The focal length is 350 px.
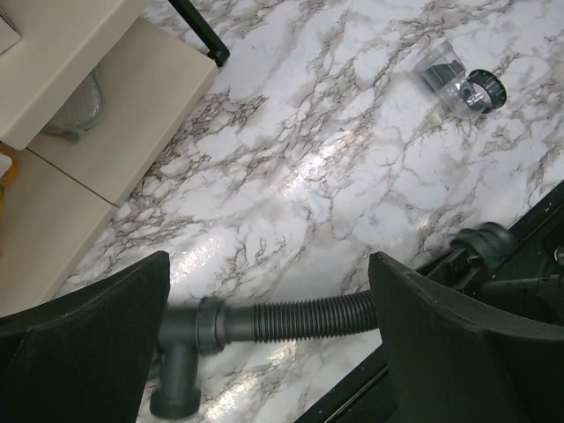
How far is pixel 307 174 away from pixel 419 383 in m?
0.416

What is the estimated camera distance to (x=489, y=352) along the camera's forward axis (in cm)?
6.2

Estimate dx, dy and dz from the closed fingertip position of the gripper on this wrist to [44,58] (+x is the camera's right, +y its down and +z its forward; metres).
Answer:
(-0.162, -0.129, 0.090)

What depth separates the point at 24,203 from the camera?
16.38 inches

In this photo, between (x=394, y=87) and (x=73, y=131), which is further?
(x=394, y=87)

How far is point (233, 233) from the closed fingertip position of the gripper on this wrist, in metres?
0.328

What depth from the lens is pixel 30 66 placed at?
9.33 inches

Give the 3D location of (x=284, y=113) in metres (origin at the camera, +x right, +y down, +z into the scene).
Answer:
(0.000, -0.150, 0.505)

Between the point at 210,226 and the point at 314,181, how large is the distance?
15.9 centimetres

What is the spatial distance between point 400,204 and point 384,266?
0.407m

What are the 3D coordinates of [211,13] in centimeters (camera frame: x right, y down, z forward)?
(-10.9, -30.3, 51.2)

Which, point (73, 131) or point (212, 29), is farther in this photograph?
point (212, 29)

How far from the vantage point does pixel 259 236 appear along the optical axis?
0.475 metres

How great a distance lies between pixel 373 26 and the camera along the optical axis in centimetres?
54.5

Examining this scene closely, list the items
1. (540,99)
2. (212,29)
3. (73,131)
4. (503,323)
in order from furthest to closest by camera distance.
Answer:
1. (540,99)
2. (212,29)
3. (73,131)
4. (503,323)

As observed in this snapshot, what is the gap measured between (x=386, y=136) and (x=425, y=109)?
0.266 ft

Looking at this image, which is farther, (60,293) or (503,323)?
(60,293)

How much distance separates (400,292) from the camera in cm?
10.9

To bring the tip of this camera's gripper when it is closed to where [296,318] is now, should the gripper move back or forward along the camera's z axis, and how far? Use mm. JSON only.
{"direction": "forward", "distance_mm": 211}

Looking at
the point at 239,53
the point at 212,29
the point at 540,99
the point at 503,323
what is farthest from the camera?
the point at 540,99

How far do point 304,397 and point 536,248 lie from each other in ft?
1.365

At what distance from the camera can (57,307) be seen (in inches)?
3.41

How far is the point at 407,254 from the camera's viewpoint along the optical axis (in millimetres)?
500

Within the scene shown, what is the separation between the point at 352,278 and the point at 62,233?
1.239 feet

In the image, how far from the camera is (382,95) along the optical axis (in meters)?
0.530

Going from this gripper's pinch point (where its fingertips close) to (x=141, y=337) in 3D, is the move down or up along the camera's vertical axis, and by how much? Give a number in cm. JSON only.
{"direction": "down", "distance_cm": 2.3}

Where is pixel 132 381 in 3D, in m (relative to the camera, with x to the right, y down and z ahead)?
(-0.049, 0.054, 0.111)
